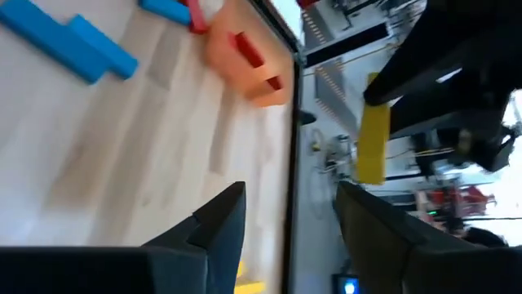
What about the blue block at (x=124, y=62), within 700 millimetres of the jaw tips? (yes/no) Yes.
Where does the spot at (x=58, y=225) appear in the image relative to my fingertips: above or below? Below.
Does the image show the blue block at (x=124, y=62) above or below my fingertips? Above.
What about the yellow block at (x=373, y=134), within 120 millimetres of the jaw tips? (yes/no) Yes.
